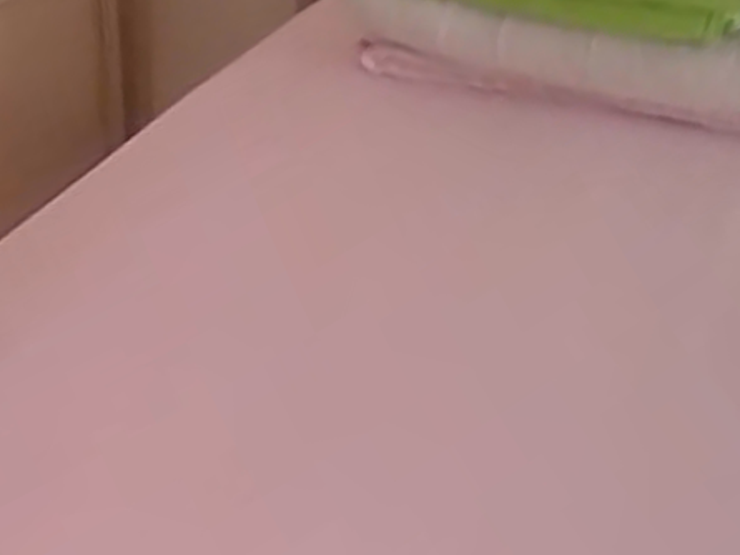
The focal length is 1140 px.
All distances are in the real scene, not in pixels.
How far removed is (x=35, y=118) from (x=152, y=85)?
17.5cm

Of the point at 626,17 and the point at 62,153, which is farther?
the point at 62,153

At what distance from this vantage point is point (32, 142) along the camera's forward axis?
140.4cm

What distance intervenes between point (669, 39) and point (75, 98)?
83.8 centimetres

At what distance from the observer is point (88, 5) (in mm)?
1439

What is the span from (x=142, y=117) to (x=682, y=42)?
0.891m

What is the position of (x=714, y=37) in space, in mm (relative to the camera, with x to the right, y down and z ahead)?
(255, -178, 844)

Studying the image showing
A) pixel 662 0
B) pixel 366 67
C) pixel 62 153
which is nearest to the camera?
pixel 662 0

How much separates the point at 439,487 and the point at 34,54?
85.5cm

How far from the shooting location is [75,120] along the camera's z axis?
144.1cm

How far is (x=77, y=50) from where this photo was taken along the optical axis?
144.2cm

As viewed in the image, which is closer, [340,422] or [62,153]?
[340,422]

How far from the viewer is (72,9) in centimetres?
142.9

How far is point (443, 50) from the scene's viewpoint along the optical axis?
91.8cm

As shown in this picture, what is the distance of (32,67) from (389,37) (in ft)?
2.124

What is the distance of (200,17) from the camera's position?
1.446m

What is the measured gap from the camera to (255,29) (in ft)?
4.540

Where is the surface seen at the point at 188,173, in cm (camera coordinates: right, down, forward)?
(-14.6, -8.4, 91.5)

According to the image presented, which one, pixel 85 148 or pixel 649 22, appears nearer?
pixel 649 22

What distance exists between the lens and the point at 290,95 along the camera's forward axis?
960mm

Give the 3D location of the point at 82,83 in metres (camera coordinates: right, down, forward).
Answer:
(-0.369, -0.248, 1.450)

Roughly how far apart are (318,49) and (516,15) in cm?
17.3

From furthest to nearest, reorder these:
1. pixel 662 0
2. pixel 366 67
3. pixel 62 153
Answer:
1. pixel 62 153
2. pixel 366 67
3. pixel 662 0
